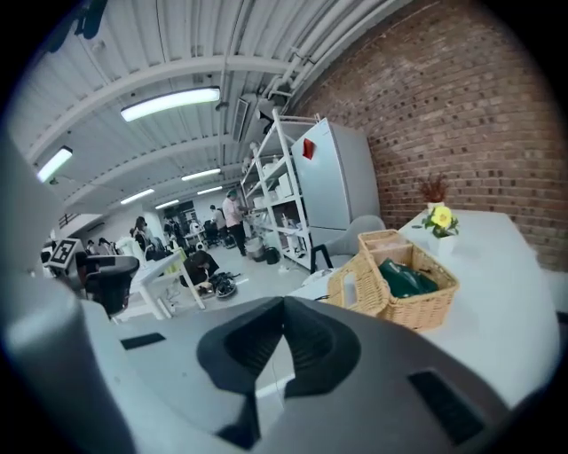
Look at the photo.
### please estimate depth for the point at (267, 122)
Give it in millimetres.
2134 millimetres or so.

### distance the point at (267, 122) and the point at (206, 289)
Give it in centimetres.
It's about 309.0 centimetres.

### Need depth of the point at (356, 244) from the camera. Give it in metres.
Close to 0.872 metres.

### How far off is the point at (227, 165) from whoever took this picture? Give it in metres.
Approximately 4.475 metres.

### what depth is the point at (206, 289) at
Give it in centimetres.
179.3 centimetres, roughly.

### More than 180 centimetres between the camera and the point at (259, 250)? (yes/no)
yes

